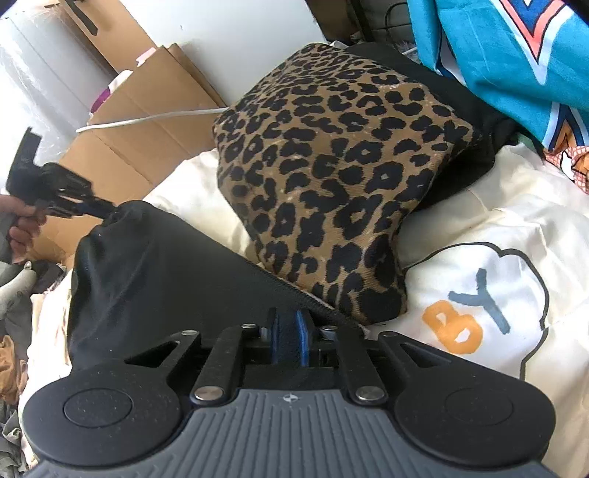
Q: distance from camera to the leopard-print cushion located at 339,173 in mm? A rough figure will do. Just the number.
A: 187
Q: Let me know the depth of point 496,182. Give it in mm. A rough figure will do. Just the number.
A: 173
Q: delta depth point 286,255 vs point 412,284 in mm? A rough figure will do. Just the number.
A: 36
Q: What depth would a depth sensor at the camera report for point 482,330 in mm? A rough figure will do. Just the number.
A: 135
